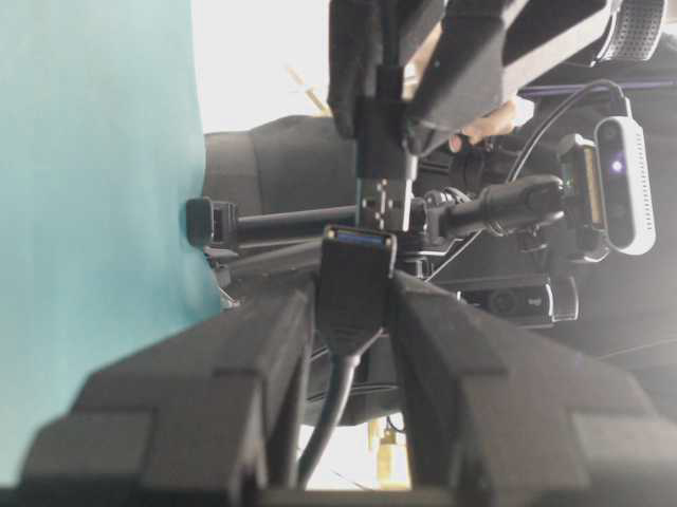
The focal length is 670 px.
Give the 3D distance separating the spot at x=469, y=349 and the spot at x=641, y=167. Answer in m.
~0.406 m

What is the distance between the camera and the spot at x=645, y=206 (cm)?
~44.1 cm

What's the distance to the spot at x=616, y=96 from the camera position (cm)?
~47.9 cm

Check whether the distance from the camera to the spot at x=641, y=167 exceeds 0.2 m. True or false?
true

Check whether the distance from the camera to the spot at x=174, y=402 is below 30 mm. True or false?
false

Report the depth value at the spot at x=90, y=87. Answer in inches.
~14.8 in

